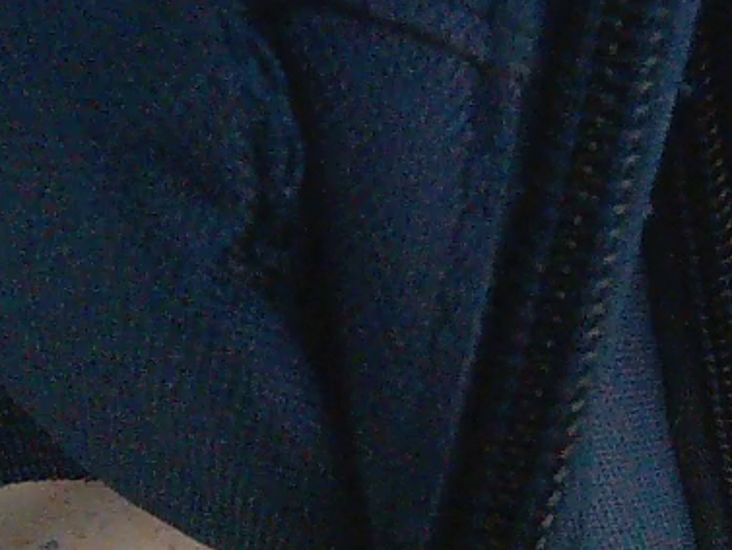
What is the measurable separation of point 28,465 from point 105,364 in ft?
0.155

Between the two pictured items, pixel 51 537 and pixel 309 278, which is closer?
pixel 309 278

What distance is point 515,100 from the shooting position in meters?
0.063

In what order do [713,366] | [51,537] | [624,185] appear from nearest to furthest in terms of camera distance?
[624,185] → [713,366] → [51,537]

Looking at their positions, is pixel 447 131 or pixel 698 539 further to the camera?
pixel 698 539

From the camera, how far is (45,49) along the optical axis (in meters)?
0.074

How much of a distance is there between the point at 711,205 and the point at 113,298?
0.081 m

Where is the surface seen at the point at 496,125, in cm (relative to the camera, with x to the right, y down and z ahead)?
(1.1, -1.2, 6.3)

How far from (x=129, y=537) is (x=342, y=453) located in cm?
8.6

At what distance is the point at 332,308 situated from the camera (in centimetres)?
6.9

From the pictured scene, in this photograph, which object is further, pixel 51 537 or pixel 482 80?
pixel 51 537

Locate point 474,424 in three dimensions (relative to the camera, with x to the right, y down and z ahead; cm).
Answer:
(0.9, 1.3, 6.4)

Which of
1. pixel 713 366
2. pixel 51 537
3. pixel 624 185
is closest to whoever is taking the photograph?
pixel 624 185

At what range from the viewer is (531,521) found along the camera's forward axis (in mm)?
61

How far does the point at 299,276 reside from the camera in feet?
0.233

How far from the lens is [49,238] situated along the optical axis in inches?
2.95

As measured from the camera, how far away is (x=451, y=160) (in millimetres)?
65

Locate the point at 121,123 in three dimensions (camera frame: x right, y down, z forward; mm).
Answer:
(-22, -13, 71)

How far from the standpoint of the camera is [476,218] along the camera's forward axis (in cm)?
6.4

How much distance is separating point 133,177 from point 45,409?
0.087 ft

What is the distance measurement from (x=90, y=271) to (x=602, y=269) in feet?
0.153

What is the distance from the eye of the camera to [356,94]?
0.067 meters
